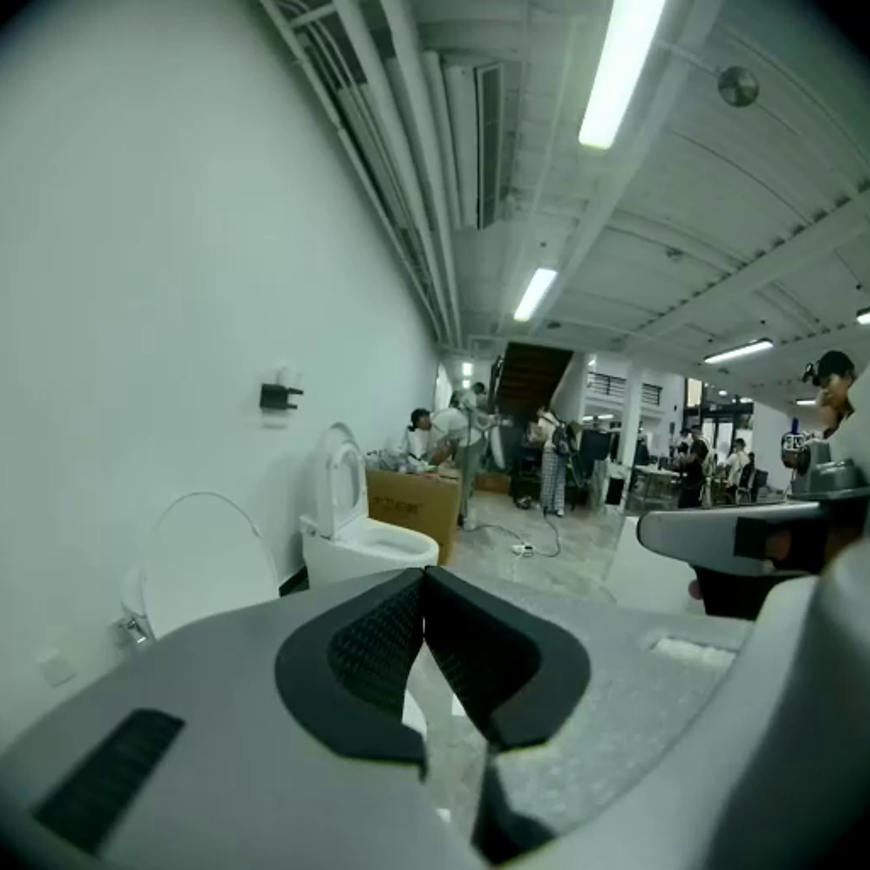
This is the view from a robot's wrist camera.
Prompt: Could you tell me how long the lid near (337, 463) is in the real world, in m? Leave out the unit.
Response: 0.53

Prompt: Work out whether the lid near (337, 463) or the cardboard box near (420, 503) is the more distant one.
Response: cardboard box

